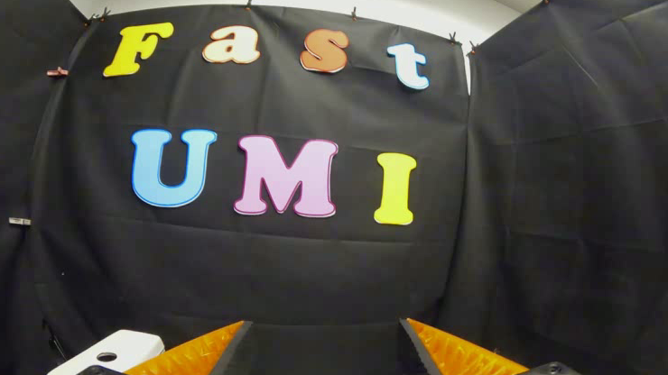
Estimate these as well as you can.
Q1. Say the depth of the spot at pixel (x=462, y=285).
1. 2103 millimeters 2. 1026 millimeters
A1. 2

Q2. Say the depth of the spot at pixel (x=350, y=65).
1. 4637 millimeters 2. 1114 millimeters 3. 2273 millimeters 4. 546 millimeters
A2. 2

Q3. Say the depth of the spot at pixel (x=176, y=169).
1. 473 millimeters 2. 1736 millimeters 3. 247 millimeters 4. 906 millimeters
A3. 4

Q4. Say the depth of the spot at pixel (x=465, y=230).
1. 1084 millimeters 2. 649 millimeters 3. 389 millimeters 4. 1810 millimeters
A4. 1

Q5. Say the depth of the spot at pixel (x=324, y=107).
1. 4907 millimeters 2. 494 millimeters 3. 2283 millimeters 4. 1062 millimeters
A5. 4

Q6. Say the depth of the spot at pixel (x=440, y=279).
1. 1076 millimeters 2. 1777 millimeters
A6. 1

